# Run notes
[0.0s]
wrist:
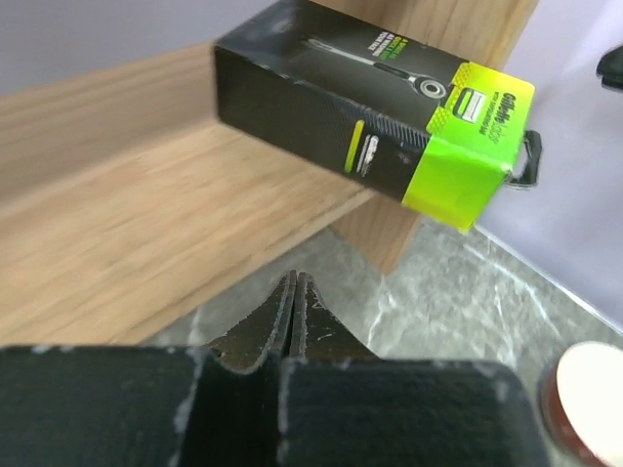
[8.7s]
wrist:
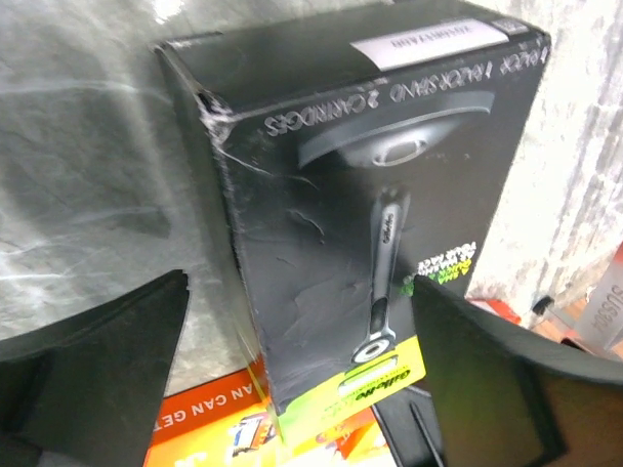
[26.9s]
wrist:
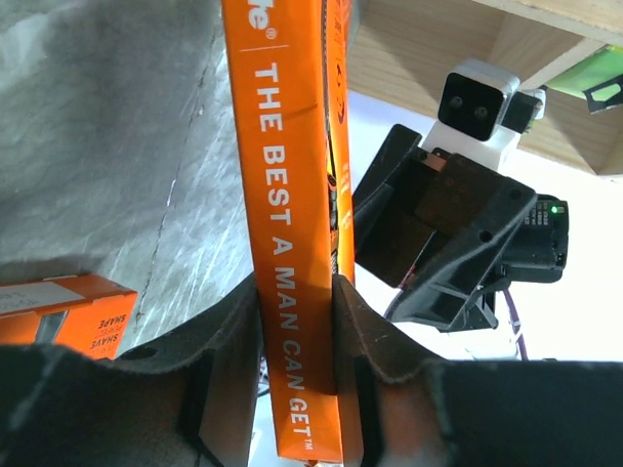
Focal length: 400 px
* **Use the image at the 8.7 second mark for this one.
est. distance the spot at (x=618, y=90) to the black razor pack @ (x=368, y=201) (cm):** 22.4
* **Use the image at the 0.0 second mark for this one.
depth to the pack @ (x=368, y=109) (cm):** 21.5
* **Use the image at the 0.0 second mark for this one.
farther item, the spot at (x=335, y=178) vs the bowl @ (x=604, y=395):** bowl @ (x=604, y=395)
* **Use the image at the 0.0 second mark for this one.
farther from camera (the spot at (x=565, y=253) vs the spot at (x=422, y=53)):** spot at (x=565, y=253)
